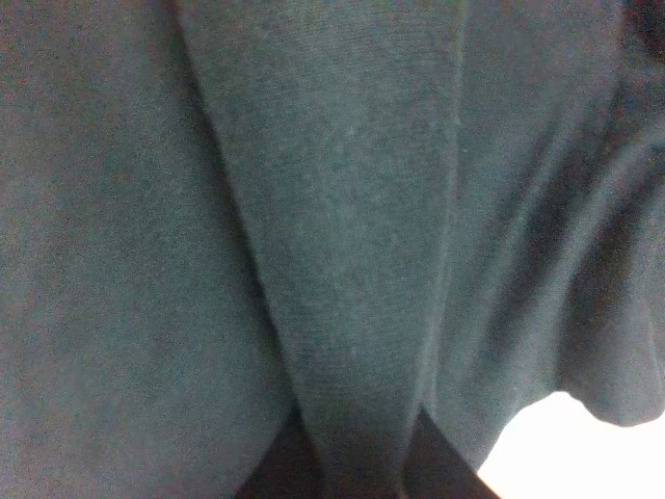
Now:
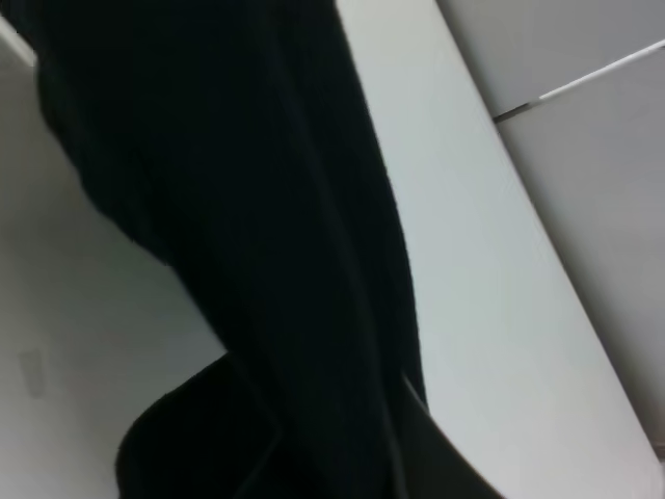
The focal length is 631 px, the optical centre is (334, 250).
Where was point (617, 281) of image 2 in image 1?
out of view
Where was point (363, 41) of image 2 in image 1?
out of view
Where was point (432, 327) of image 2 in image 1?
out of view
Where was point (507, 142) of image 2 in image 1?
out of view
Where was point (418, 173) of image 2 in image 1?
out of view
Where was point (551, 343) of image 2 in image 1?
out of view
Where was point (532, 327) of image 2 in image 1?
out of view
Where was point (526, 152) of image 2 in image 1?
out of view
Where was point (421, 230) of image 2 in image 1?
out of view
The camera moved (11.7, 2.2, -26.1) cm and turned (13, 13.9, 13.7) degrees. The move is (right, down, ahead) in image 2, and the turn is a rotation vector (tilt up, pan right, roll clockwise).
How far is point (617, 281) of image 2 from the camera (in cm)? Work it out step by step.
Same point in image 1: out of view, so can't triangulate
Estimated depth ≈ 67.4 cm
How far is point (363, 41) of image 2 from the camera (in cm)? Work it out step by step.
Same point in image 1: out of view, so can't triangulate
Estimated depth ≈ 57.1 cm
